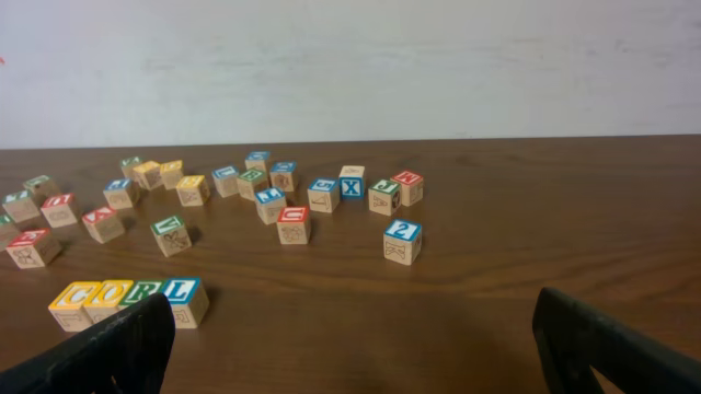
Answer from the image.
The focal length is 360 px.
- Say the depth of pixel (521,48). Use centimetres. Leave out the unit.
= 53.0
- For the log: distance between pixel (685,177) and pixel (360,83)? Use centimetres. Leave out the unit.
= 45.7
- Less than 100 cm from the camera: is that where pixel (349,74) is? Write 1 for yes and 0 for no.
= 1
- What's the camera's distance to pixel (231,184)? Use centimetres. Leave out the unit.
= 48.1
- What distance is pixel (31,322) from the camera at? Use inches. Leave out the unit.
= 12.7
